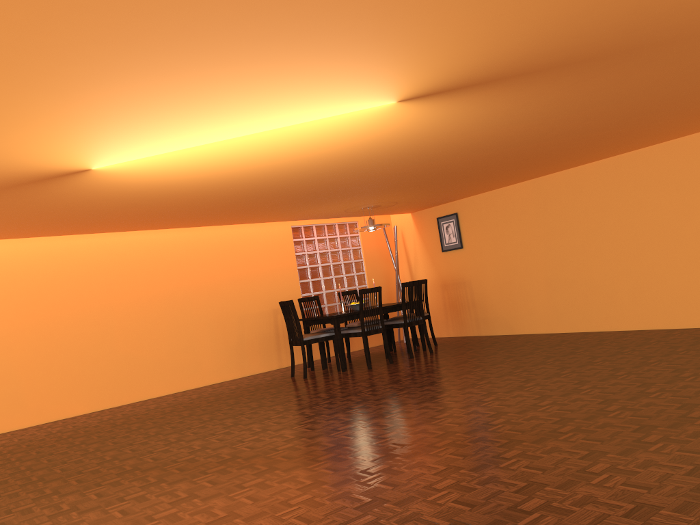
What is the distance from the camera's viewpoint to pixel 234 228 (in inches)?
282

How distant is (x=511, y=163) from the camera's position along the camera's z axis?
545 cm

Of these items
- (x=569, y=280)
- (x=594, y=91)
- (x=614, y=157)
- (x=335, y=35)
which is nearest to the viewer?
(x=335, y=35)

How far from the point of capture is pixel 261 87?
2541mm

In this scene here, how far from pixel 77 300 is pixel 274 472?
3.93 meters

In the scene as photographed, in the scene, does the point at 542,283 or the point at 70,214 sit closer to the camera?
the point at 70,214

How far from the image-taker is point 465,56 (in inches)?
99.9

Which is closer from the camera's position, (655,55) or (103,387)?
(655,55)

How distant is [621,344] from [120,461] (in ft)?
13.3

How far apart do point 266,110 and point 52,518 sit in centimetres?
211

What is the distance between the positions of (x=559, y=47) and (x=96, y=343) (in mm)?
5205

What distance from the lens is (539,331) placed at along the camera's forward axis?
22.4ft

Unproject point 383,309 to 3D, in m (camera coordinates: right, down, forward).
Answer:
(0.36, 0.51, 6.54)

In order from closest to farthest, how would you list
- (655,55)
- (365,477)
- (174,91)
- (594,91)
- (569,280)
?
1. (174,91)
2. (365,477)
3. (655,55)
4. (594,91)
5. (569,280)

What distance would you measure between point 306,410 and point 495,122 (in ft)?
7.82

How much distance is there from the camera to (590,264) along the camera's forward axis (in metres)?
6.25

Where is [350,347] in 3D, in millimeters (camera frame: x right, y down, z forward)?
(4, 1114, 7938)

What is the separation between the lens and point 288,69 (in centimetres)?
238

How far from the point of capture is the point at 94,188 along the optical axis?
3.91m

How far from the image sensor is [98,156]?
3.19m

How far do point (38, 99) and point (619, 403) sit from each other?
3.11 metres

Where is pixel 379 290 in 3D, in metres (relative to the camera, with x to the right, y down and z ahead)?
(0.30, 0.28, 6.19)

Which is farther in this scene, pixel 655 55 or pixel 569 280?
pixel 569 280
